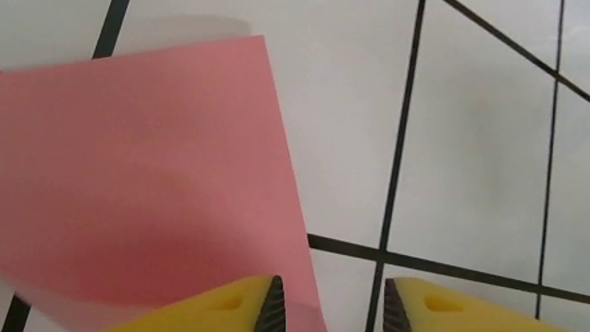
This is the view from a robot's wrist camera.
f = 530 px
sideways and up-down fingertip shift to the paper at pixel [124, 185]: 4.7 cm left, then 0.5 cm up
distance camera to the paper: 11.7 cm
the white tile at pixel [469, 199] sideways correction: 5.3 cm right
gripper approach offset of the white tile at pixel [469, 199]: 9.7 cm
